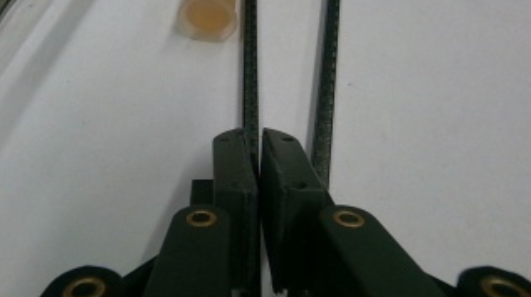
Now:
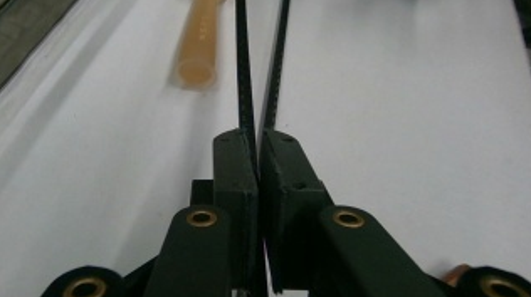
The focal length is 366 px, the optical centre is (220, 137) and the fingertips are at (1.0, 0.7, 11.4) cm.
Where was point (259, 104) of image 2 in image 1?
[310, 58]
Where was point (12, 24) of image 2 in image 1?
out of view
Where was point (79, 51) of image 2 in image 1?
out of view
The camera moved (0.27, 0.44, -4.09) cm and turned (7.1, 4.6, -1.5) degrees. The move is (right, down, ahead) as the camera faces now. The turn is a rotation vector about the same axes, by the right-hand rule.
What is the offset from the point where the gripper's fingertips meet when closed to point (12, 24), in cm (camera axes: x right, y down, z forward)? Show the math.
Match in image 1: out of view, so can't triangulate
Depth by eye ≈ 16.3 cm
Right of the camera = (x - centre x) · depth / focal length = (12 - 220) · 16.3 / 366 = -9.3 cm
Down from the camera = (y - centre y) · depth / focal length = (24 - 137) · 16.3 / 366 = -5.0 cm
From the fingertips = (right, down, depth) - fingertips = (-9.3, -5.0, 16.3) - (1.0, 0.7, 11.4) = (-10.3, -5.7, 4.9) cm
Between the fingers? no
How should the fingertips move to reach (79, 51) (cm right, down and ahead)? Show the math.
Match in image 1: out of view, so can't triangulate
Depth by eye ≈ 18.8 cm
Right of the camera = (x - centre x) · depth / focal length = (79 - 220) · 18.8 / 366 = -7.2 cm
Down from the camera = (y - centre y) · depth / focal length = (51 - 137) · 18.8 / 366 = -4.4 cm
From the fingertips = (right, down, depth) - fingertips = (-7.2, -4.4, 18.8) - (1.0, 0.7, 11.4) = (-8.2, -5.1, 7.4) cm
Between the fingers? no
